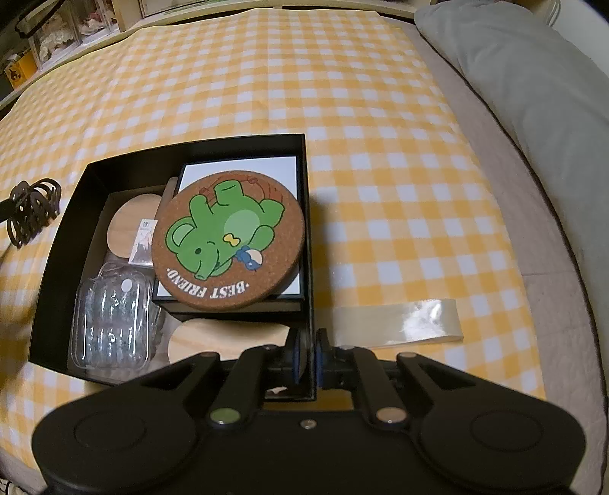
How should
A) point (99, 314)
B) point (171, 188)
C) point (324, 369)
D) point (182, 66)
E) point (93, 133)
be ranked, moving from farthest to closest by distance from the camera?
point (182, 66), point (93, 133), point (171, 188), point (99, 314), point (324, 369)

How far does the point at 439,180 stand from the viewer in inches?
10.14

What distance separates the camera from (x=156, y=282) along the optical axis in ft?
0.51

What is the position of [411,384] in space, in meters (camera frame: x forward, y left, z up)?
(0.074, -0.030, -0.035)

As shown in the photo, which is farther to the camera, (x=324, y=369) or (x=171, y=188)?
(x=171, y=188)

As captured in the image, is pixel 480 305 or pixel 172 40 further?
pixel 172 40

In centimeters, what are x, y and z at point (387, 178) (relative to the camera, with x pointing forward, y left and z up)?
(25.5, -7.3, 8.2)

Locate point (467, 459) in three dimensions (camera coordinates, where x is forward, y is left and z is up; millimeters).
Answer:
(38, -30, -37)

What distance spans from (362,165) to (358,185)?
2.5 centimetres

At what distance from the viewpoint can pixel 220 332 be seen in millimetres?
170

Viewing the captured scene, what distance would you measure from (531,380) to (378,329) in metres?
0.16

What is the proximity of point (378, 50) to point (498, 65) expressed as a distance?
0.633 ft

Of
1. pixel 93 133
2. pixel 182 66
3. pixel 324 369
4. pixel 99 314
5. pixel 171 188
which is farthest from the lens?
pixel 182 66

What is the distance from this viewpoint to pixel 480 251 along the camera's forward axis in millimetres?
231

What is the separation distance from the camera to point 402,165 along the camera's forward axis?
0.26m

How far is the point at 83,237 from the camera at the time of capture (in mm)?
186

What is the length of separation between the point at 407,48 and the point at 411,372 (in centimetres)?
51.0

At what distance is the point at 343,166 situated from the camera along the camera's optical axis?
0.847 ft

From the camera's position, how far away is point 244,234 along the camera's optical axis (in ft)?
0.53

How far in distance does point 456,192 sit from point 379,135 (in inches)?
3.99

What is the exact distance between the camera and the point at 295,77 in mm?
306

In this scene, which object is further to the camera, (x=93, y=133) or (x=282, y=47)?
(x=282, y=47)

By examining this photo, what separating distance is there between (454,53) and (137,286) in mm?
531
